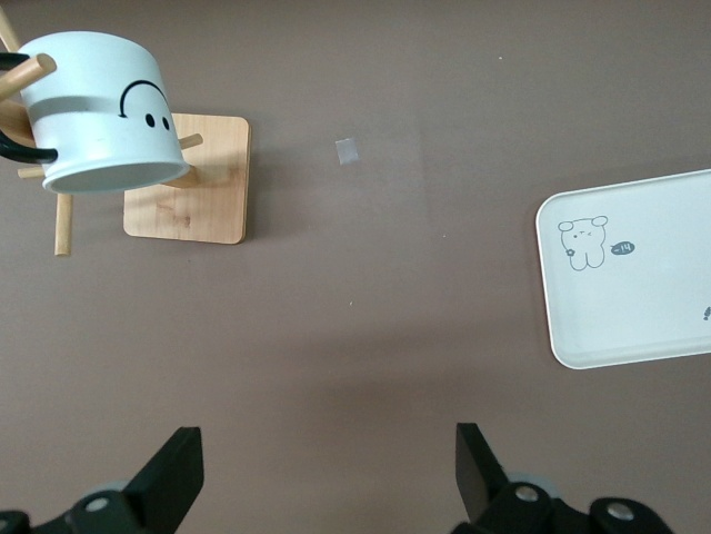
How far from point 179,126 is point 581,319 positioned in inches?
22.21

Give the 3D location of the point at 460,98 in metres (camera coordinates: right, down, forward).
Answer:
(0.125, -0.213, 0.528)

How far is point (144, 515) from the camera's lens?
0.111m

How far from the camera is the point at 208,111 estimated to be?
55.3 centimetres

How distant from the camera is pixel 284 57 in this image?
0.541 meters

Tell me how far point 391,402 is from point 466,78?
0.418 m

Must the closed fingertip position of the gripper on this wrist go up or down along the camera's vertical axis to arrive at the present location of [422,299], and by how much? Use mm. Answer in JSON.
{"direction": "up", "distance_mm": 27}

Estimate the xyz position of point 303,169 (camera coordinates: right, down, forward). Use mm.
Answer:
(-70, -130, 549)

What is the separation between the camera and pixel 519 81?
522 millimetres

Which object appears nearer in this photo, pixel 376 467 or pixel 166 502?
pixel 166 502

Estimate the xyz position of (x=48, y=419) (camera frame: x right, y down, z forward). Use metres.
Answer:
(-0.436, 0.208, 0.599)

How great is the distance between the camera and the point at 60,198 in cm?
32.8

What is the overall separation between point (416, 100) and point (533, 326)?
318 mm

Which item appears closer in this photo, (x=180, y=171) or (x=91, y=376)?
(x=180, y=171)

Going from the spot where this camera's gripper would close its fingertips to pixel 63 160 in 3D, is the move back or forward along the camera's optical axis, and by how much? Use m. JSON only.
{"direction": "forward", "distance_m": 0.104}

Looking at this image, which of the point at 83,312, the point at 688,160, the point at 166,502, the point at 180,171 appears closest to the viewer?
the point at 166,502

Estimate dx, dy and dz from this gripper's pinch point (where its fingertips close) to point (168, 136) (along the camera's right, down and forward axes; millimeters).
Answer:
(-125, -158, 139)

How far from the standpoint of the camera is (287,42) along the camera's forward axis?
53.9cm

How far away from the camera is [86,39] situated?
0.883ft

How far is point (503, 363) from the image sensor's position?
54.6 cm

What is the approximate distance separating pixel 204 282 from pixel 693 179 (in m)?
0.621

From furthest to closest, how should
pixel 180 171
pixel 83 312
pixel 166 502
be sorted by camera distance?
pixel 83 312 → pixel 180 171 → pixel 166 502

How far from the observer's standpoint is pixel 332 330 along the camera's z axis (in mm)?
560

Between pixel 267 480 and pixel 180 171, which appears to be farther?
pixel 267 480

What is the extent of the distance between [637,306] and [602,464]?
0.678 ft

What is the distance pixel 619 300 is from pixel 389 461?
35.6 cm

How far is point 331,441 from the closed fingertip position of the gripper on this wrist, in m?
0.438
